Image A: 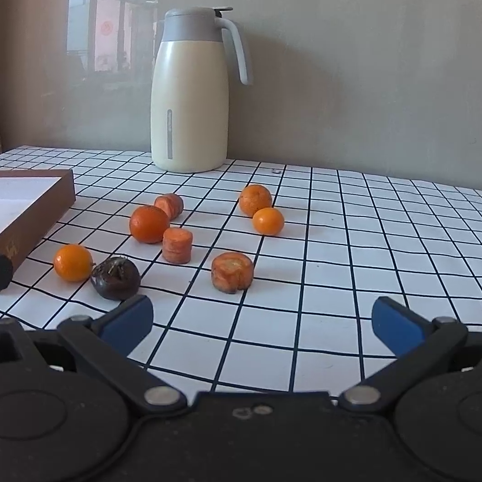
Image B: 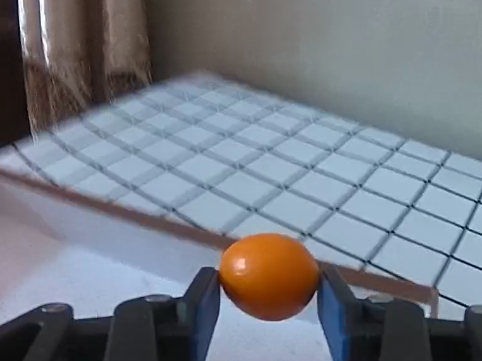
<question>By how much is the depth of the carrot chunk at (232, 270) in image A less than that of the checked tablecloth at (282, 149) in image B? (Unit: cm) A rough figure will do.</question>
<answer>16 cm.</answer>
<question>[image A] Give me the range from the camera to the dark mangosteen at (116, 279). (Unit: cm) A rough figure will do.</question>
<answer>25 cm.</answer>
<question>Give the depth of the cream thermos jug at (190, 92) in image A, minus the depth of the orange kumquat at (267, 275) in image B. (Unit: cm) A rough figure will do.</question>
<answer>36 cm.</answer>
